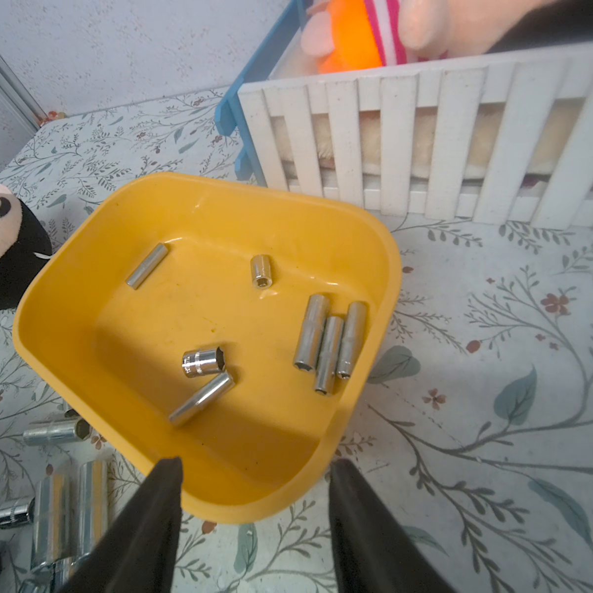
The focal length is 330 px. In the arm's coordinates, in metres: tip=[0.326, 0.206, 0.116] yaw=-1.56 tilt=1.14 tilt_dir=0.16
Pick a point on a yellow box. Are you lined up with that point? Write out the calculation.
Yellow box: at (104, 338)
Going straight down, the gripper lands at: (287, 499)
Offset right in the image ≈ -0.170 m
Offset up in the image ≈ 0.126 m
Image right, in the arm's axes = (cos(yaw), sin(yaw)) = (cos(-1.56), sin(-1.56)) = (0.011, -1.000)
Image up, in the arm's axes = (-sin(yaw), cos(yaw)) = (1.000, 0.011)
Move = offset right × image right + offset up × image up = -0.170 × (0.011, -1.000) + 0.126 × (1.000, 0.011) = (0.124, 0.171) m
Goal = tip + move = (0.326, 0.206) + (0.124, 0.171) = (0.450, 0.377) m
Distance to move = √(0.124² + 0.171²) = 0.211 m
Lined up (within 0.02 m)? 0.211 ≥ 0.02, so no
